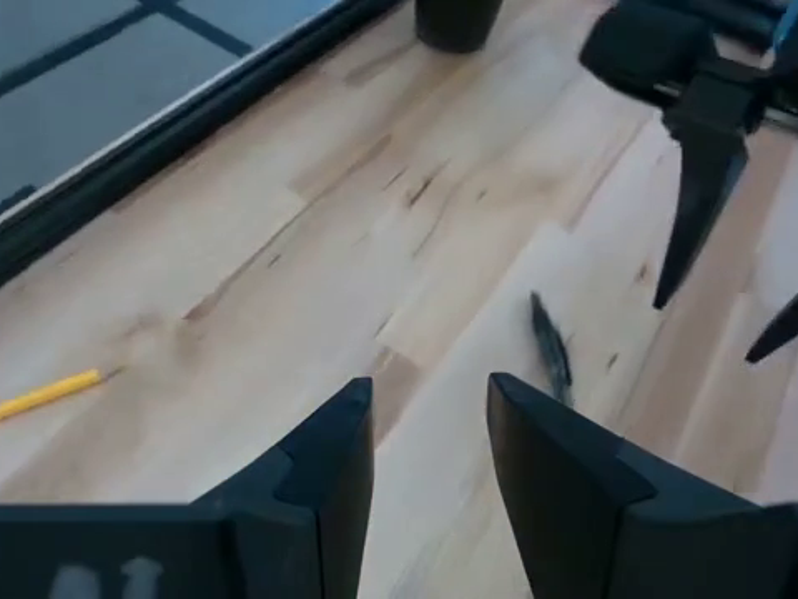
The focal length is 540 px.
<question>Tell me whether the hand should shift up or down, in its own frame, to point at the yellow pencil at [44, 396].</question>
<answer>down</answer>
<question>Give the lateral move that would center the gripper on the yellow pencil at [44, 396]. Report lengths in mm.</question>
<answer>left 179</answer>
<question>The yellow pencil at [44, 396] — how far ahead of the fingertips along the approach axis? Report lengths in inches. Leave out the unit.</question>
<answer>5.5</answer>
